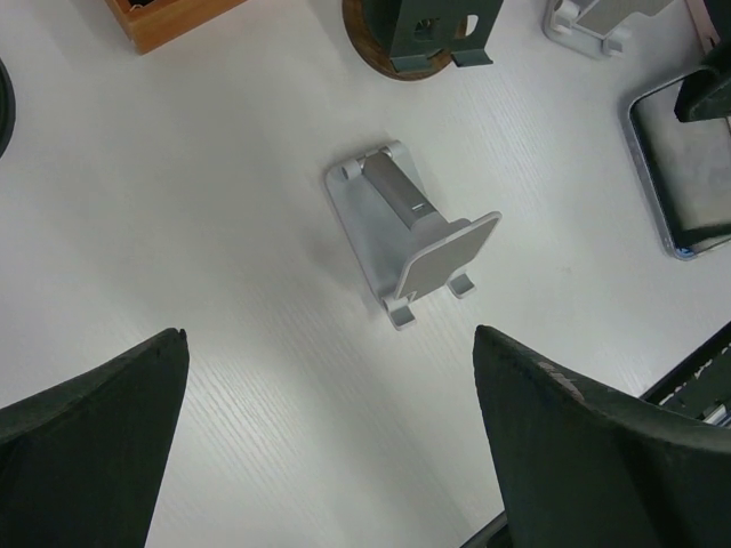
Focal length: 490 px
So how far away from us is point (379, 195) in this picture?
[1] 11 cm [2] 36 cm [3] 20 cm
[2]
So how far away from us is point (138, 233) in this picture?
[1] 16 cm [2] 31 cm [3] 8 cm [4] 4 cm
[2]
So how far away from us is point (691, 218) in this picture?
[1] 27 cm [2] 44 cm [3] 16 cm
[2]
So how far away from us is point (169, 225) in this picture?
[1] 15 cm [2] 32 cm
[2]
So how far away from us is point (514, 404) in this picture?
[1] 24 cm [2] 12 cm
[2]
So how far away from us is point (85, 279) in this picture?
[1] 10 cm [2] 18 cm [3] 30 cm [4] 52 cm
[3]
